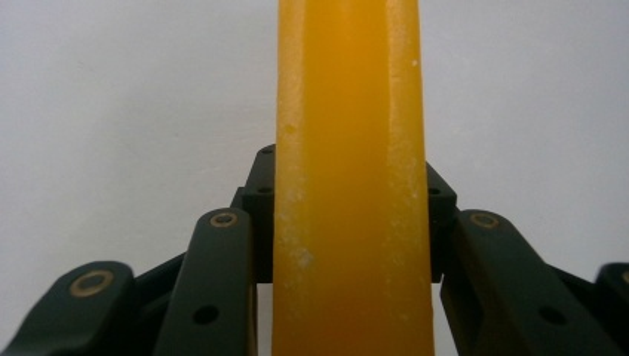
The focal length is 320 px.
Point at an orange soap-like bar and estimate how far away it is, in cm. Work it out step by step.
Pixel: (352, 307)
Edge pixels: (276, 177), (425, 177)
Span in pixels = 425 - 276 = 149 px
Actual span ≈ 3.4 cm
Depth = focal length * actual span / span in pixels = 320 * 3.4 / 149 = 7.3 cm
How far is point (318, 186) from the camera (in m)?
0.072
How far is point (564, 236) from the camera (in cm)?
15.9
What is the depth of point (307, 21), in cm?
7.6
